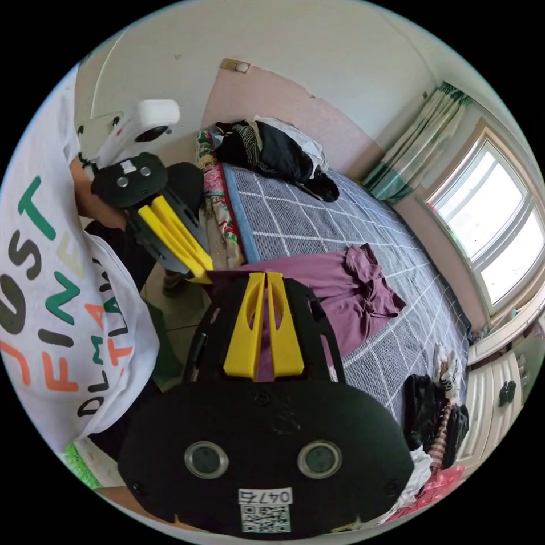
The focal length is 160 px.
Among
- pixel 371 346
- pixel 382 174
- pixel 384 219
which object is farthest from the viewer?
pixel 382 174

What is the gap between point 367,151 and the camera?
140.6 centimetres

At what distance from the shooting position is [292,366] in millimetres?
60

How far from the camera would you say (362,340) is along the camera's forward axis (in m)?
0.369

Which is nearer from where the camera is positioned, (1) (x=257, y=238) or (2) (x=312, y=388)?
(2) (x=312, y=388)

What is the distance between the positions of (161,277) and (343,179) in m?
1.815

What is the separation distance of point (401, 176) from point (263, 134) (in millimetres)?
1861

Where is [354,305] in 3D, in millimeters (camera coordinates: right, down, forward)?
(248, 99, 439)

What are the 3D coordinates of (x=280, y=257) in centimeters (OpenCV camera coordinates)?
(2.1, -3.9, 42.2)

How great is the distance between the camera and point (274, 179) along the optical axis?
2.197 feet

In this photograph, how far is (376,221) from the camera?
3.463 ft

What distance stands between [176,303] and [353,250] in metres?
0.880

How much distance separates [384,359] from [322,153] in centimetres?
136.2

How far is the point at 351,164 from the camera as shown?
5.064 ft

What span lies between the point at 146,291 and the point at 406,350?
1.240 metres

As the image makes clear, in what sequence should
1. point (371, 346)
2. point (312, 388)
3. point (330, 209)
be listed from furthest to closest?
point (330, 209) → point (371, 346) → point (312, 388)

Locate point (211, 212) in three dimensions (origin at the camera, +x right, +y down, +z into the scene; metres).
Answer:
(-0.186, -0.182, 0.447)

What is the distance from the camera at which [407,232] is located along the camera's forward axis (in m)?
1.505

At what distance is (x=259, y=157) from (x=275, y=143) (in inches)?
4.64

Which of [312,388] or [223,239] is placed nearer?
[312,388]

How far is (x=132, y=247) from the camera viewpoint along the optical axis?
0.293 metres

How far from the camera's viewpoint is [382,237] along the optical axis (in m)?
0.896

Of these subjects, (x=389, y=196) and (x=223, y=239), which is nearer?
(x=223, y=239)
